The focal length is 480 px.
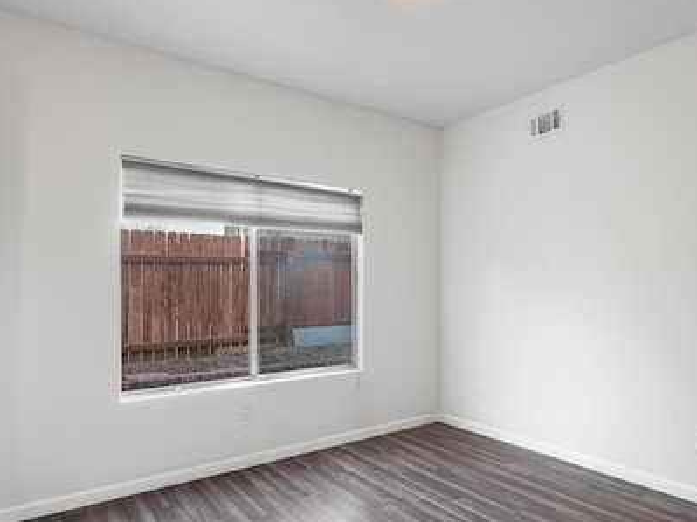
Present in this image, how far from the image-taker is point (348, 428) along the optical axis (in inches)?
156

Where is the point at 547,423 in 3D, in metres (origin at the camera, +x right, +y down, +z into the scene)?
(1.56, 1.27, 3.65)

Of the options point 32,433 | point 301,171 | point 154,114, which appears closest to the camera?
point 32,433

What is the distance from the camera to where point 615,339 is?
3285 mm

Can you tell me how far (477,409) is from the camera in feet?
13.8

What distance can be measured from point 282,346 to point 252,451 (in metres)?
0.82

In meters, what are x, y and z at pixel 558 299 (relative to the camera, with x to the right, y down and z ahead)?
(1.62, 0.30, 3.65)

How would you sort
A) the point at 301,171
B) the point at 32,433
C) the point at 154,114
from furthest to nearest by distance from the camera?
the point at 301,171 > the point at 154,114 > the point at 32,433

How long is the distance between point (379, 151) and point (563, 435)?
2.78m

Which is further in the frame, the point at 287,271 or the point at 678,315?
the point at 287,271

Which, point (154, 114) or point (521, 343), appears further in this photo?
point (521, 343)

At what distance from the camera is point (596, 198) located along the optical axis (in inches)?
136

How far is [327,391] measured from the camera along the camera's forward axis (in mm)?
3856

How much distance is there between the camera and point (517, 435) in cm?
385

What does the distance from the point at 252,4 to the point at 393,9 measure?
30.8 inches

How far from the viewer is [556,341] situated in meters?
3.65

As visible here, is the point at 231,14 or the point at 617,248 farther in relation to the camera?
the point at 617,248

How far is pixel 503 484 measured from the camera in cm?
311

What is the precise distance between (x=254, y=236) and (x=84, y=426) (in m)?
1.68

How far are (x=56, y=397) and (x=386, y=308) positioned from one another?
2552 millimetres

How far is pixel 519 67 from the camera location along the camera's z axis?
3.42m

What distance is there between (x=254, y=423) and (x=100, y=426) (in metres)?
1.01

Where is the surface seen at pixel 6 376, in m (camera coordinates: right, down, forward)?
(-1.89, 0.64, 2.66)
